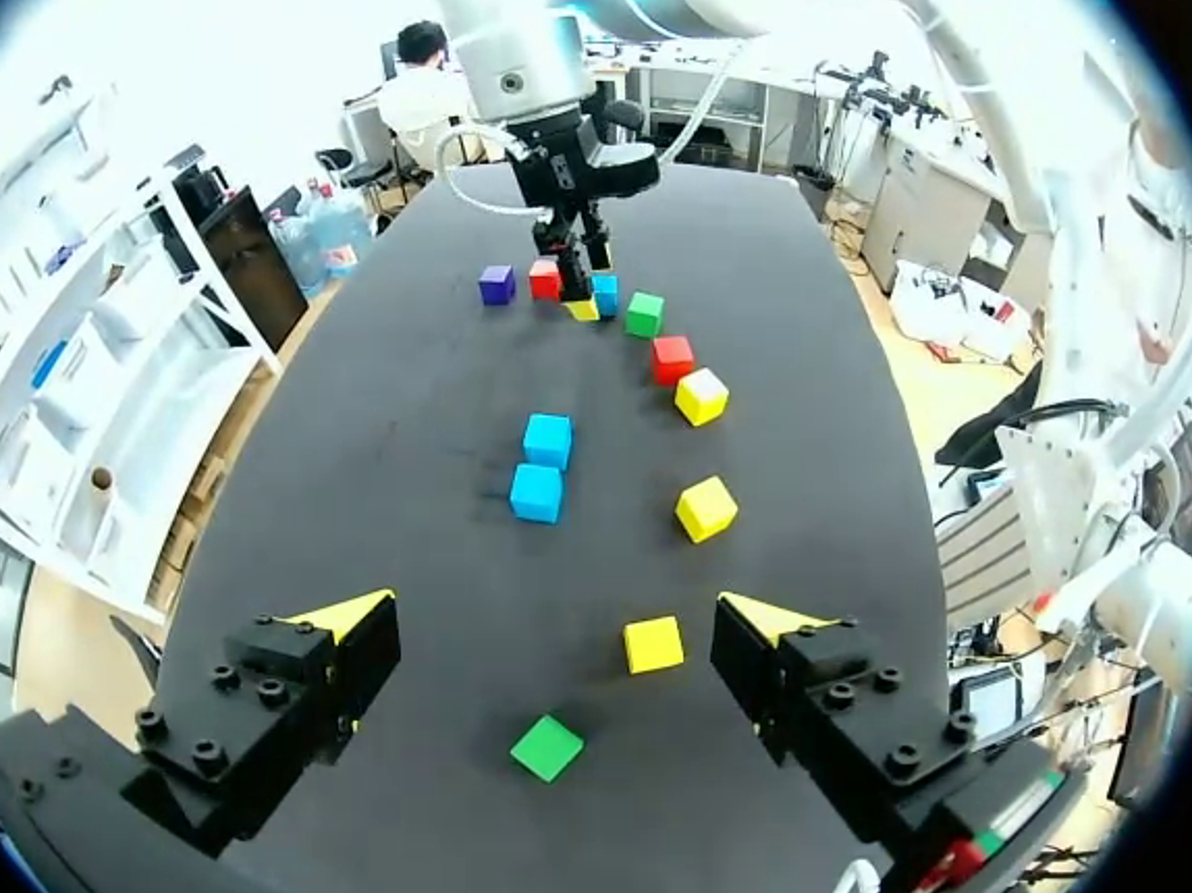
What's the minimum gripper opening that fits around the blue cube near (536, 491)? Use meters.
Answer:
0.036 m.
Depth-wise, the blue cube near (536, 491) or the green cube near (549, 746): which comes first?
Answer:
The green cube.
